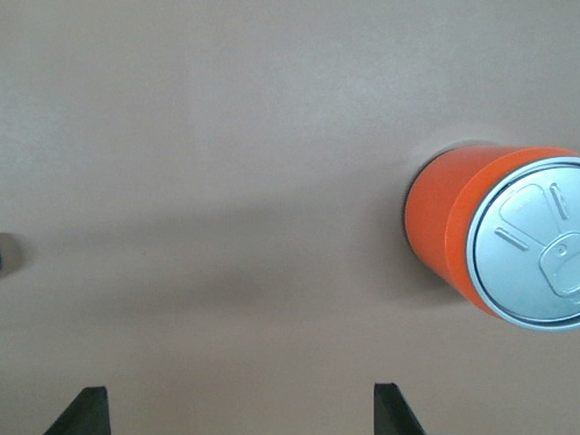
Looking through the camera, the point at 503,341 is about 65.0 centimetres away.
Looking through the camera, the point at 490,286 is about 43.5 centimetres away.
Measured from the camera, the point at 398,227 is 62.4 centimetres away.
Measured from the camera, the point at 51,368 is 67.6 centimetres away.
